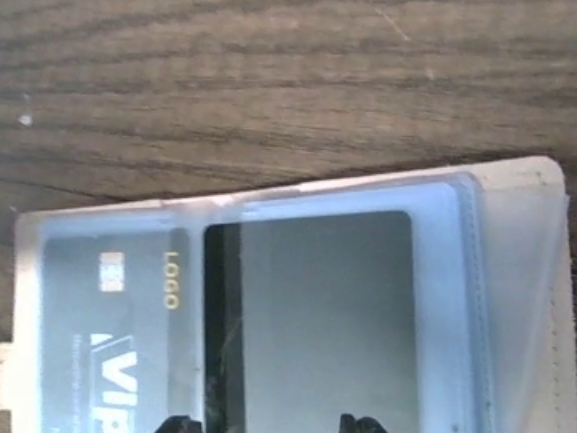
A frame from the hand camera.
nearer of the dark card at (107, 374) and the grey card at (328, 374): The grey card
estimated depth of the spot at (186, 163): 176mm
camera depth of the spot at (227, 256): 154mm
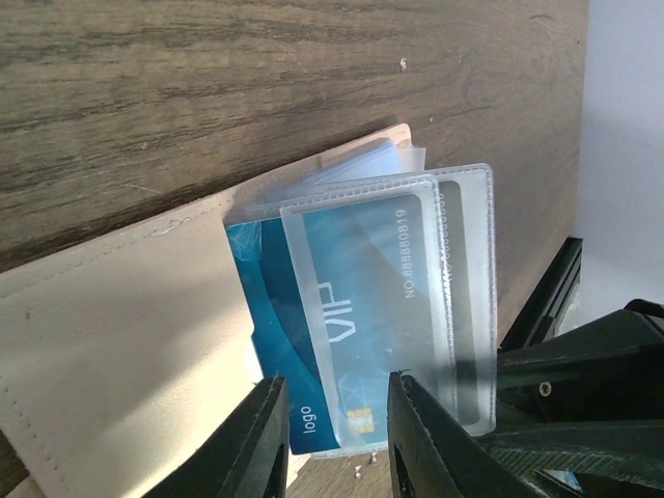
nearer of the holder at (113, 342) and the blue credit card at (272, 323): The holder
estimated depth of the spot at (323, 480): 167mm
camera depth of the spot at (446, 99): 213mm
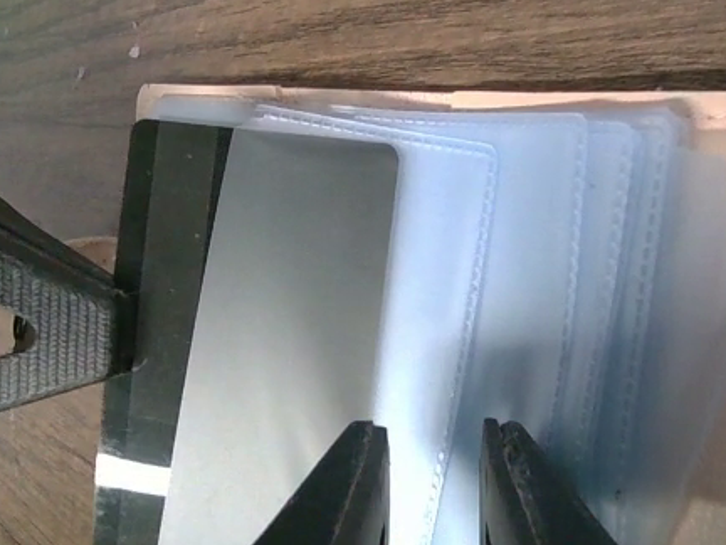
estimated depth of the spot at (200, 187): 125mm
camera depth of the spot at (474, 56): 109mm
